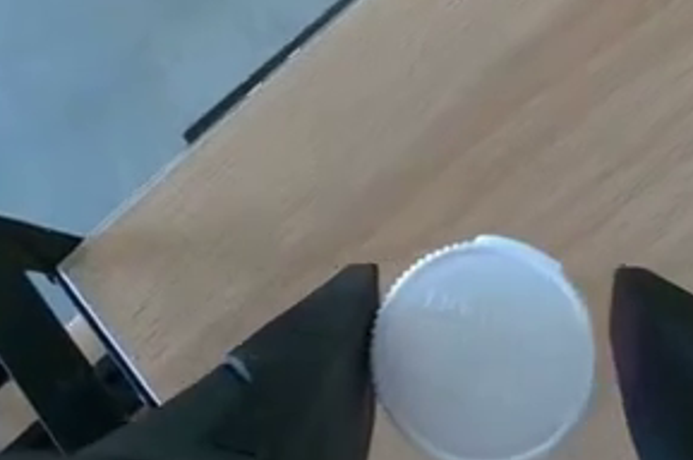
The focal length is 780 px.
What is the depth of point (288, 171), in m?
0.161
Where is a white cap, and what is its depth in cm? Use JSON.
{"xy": [485, 334], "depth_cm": 8.7}
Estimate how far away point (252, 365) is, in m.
0.073
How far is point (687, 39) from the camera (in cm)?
15.8
